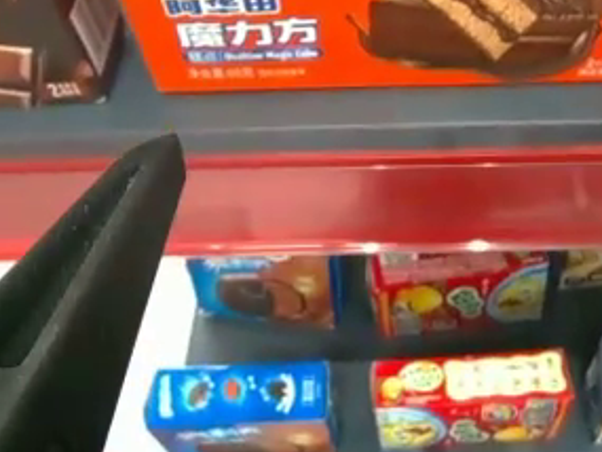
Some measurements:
The camera is separated from the surface at (484, 47) by 9.3 inches.
Of the surface at (579, 275) and the surface at (358, 30), nearest the camera position is the surface at (358, 30).
The surface at (425, 159) is at a depth of 9.6 inches.
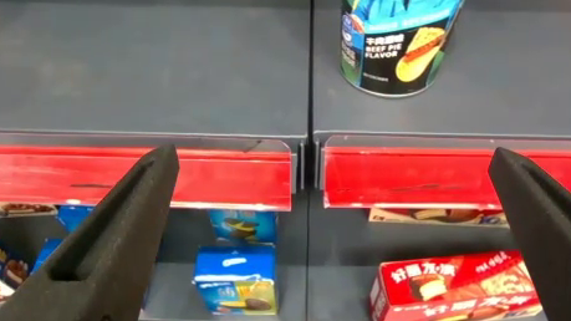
The camera is separated from the surface at (14, 4) by 13.5 inches.
Of the surface at (413, 148) and the surface at (295, 65), nearest the camera position is the surface at (413, 148).
The surface at (309, 74) is at a depth of 11.2 inches.
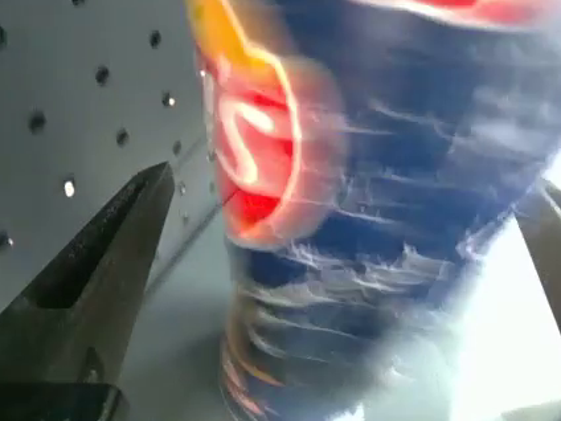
The camera is separated from the surface at (85, 364) by 3.2 inches.
Of the surface at (172, 45) and the surface at (150, 354), nearest the camera position is the surface at (172, 45).
The surface at (131, 52) is at a depth of 5.6 inches.
